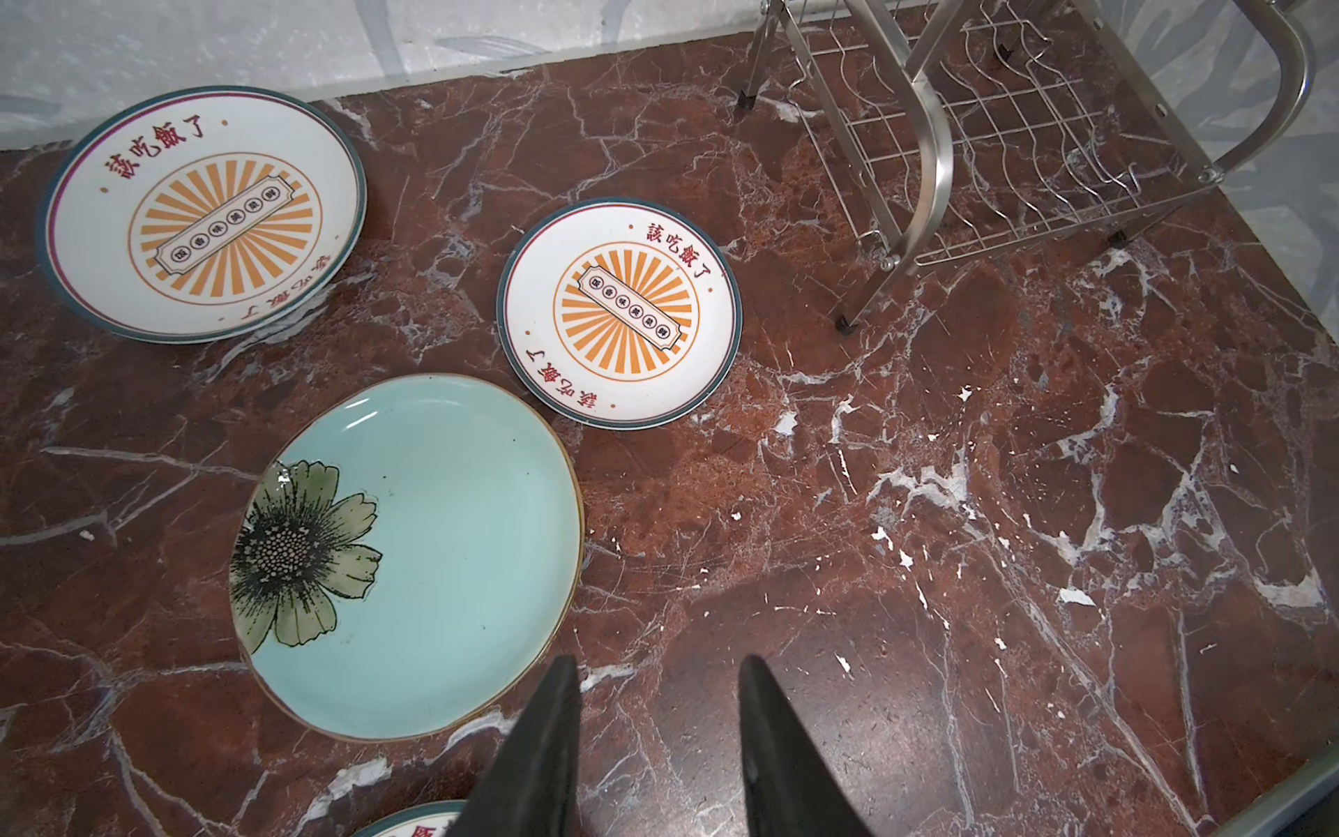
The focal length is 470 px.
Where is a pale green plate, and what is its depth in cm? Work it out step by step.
Location: (420, 559)
Edge pixels: (306, 428), (508, 689)
Span in pixels = sqrt((508 - 306)^2 + (689 - 428)^2) = 330 px
Actual span: about 19.5 cm
Depth = focal length * actual span / span in pixels = 470 * 19.5 / 330 = 27.8 cm
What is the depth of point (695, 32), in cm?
47.3
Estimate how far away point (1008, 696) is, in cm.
31.9
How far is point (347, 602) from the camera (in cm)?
28.0
